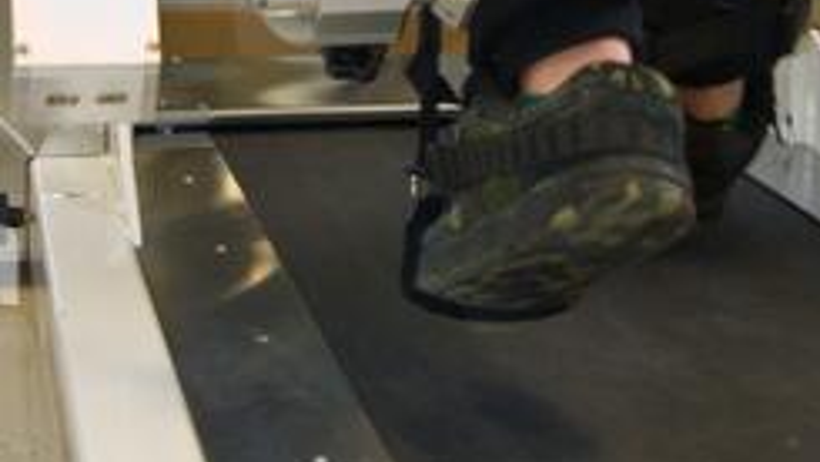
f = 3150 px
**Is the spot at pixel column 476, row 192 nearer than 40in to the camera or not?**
nope

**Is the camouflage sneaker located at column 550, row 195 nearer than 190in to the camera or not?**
yep

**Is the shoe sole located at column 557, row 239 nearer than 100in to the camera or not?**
yep

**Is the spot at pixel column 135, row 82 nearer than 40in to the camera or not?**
nope

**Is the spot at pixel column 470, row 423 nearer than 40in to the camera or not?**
nope

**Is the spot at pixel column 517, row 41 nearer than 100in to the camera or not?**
yep

